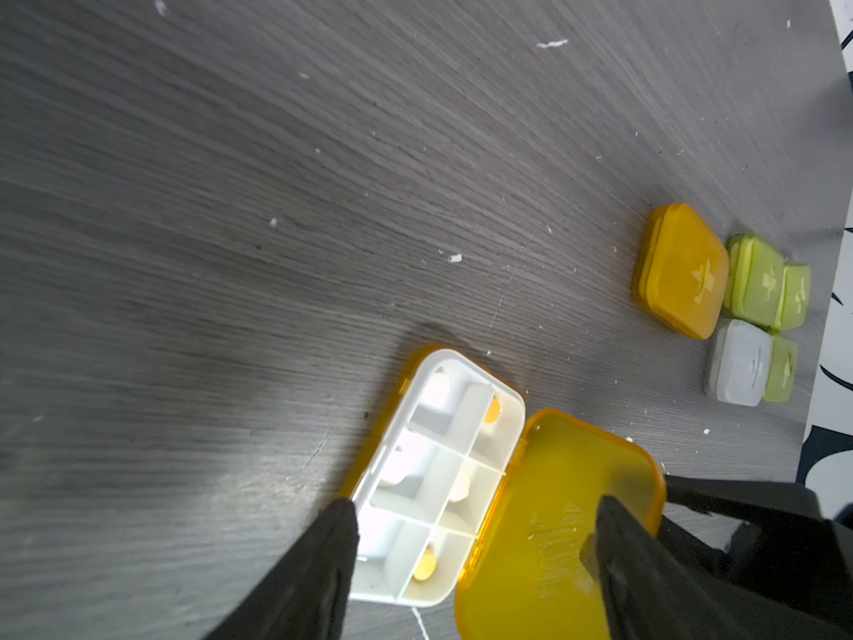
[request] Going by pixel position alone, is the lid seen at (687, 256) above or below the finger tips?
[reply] above
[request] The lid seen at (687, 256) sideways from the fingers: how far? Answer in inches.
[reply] right by 5.9 in
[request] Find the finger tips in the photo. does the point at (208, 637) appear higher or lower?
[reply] lower
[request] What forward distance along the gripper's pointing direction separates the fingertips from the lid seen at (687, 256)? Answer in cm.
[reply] 17.4 cm
